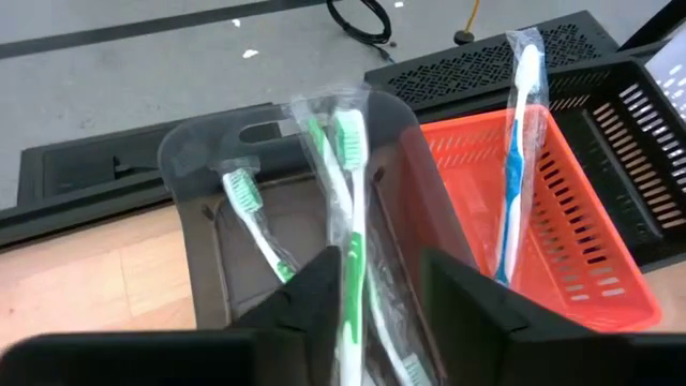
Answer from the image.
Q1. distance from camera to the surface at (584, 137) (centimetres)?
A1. The camera sees the surface at (584, 137) at a depth of 31.0 centimetres.

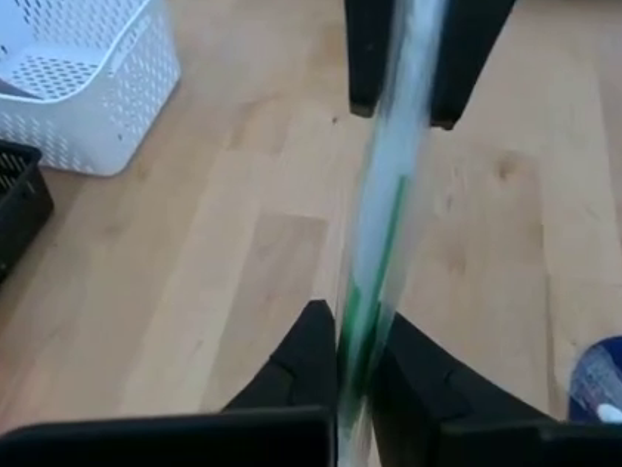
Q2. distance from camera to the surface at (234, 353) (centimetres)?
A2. The camera sees the surface at (234, 353) at a depth of 28.3 centimetres.

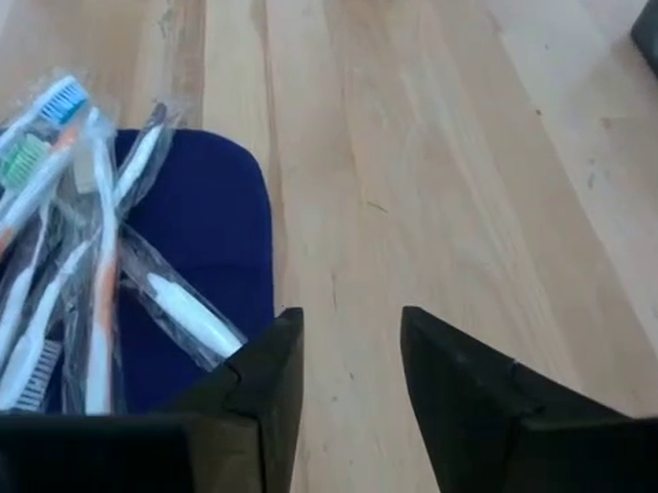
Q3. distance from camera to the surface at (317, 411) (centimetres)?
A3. The camera sees the surface at (317, 411) at a depth of 20.0 centimetres.

